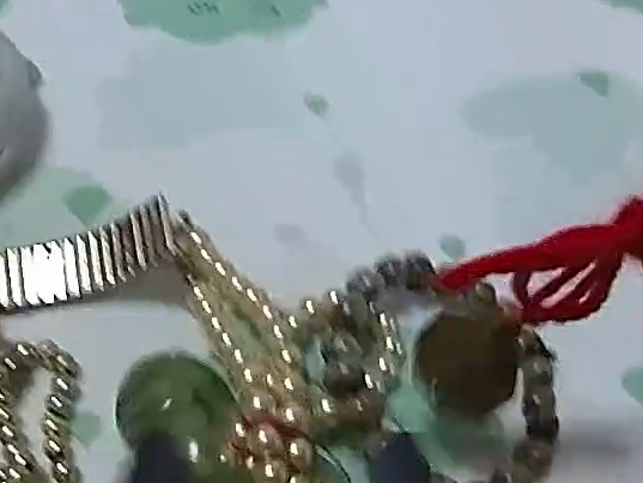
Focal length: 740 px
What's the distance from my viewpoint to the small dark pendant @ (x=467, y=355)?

about 14.6 centimetres

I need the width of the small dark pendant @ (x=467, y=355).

about 2.1 centimetres

